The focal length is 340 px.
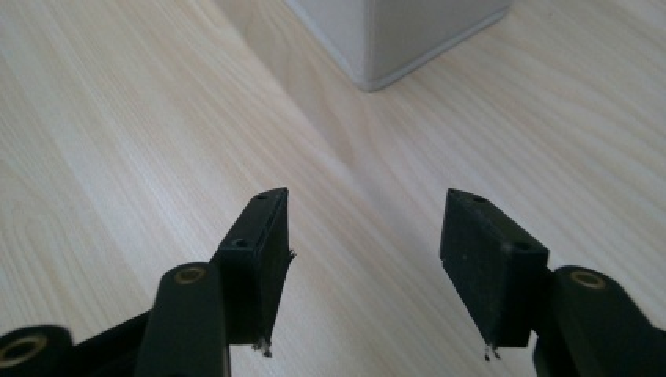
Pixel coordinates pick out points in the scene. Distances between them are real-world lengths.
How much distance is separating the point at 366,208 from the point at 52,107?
0.682 ft

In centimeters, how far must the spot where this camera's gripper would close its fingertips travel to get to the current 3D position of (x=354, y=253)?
7.3

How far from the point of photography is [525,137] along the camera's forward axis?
188 millimetres

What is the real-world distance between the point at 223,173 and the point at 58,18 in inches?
6.65

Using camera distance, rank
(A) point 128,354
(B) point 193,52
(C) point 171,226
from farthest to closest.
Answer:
(B) point 193,52, (C) point 171,226, (A) point 128,354

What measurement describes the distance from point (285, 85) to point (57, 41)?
16.1 centimetres

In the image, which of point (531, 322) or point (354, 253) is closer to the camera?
point (531, 322)

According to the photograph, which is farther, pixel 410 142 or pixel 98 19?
pixel 98 19

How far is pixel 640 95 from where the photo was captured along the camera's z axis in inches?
7.44

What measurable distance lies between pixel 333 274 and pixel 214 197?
8.0cm

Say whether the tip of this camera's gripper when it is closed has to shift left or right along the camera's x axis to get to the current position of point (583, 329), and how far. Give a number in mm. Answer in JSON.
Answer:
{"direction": "right", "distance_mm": 32}

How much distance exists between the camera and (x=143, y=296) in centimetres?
18.2

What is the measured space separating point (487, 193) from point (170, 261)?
175mm

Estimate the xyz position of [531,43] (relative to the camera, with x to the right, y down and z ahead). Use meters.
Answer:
(0.118, -0.086, 0.201)

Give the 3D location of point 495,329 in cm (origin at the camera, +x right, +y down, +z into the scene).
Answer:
(3.6, 3.1, 7.5)

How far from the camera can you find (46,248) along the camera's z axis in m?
0.192

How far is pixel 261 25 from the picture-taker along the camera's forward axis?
0.715ft

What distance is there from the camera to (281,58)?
21.1 centimetres

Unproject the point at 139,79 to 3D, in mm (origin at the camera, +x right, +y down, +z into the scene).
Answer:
(-123, -69, 215)

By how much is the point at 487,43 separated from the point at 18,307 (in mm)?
306

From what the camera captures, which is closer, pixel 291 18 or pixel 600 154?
pixel 600 154

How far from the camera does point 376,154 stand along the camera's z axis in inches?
7.55

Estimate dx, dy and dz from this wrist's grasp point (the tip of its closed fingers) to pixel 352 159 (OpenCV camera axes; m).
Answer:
(0.002, -0.023, 0.080)

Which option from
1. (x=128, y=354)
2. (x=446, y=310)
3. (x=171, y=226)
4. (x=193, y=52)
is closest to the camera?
(x=128, y=354)

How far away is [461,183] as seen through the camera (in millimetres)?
184

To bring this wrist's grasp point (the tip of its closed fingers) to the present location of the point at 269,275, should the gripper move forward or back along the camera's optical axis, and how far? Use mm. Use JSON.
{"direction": "back", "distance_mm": 32}

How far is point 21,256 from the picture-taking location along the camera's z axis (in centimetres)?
19.2
